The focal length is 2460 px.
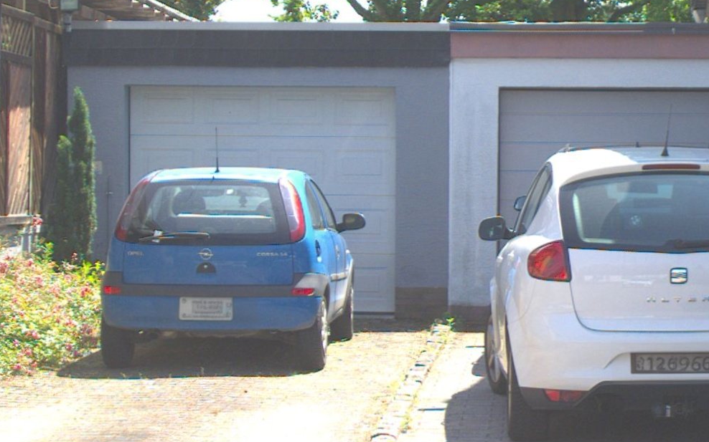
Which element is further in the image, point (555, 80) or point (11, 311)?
point (555, 80)

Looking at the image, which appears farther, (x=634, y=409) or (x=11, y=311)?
(x=11, y=311)

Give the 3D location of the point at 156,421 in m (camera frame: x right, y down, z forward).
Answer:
(-1.18, 1.18, 14.56)

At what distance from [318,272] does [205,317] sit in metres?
0.86

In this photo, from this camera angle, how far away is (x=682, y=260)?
12.6 metres

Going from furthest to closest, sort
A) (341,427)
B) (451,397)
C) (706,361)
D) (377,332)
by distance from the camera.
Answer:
(377,332) > (451,397) > (341,427) > (706,361)

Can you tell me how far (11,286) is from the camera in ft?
58.5

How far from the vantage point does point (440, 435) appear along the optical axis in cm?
1375

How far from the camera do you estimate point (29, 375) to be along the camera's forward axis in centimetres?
1707

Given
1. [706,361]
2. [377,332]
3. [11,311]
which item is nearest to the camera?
[706,361]

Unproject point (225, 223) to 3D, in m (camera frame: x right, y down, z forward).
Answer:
(-0.92, 0.02, 17.47)

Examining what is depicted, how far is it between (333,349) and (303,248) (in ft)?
2.58

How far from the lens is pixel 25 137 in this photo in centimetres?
2003

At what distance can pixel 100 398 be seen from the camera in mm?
16000

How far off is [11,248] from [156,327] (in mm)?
2694

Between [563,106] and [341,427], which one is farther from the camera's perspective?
[563,106]

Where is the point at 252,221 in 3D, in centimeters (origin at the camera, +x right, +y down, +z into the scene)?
(-72, 0, 1757)

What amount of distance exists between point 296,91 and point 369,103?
70cm

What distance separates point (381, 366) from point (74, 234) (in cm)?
429

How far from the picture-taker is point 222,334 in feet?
57.5

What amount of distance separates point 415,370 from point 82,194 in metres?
4.70

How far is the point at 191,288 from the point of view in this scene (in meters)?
17.4

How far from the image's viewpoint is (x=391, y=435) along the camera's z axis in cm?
1393
